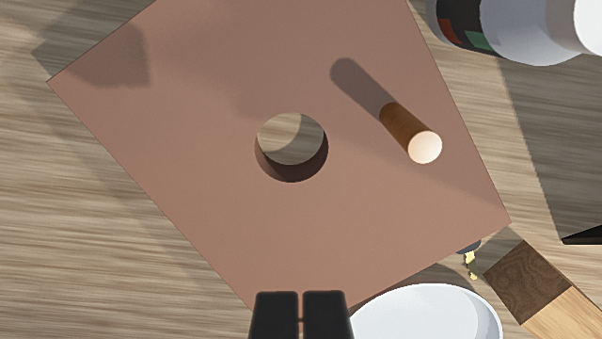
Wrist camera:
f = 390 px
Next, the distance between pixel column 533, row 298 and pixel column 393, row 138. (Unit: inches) 5.1 inches.
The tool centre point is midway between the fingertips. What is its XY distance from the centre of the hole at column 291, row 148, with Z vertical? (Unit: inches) 0.2 inches.
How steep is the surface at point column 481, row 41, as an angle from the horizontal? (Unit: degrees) 90 deg.
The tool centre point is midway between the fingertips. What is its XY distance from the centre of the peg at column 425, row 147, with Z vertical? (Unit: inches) 2.2 inches.
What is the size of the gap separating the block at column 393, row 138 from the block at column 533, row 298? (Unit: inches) 1.5 inches.
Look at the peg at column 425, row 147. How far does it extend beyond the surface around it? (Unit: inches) 1.9 inches.
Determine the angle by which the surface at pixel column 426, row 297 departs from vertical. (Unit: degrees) 90 deg.
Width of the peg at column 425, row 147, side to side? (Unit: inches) 0.5 inches.
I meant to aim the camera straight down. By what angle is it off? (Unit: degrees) 23 deg.
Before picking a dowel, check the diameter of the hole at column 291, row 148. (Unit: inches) 1.5 inches.
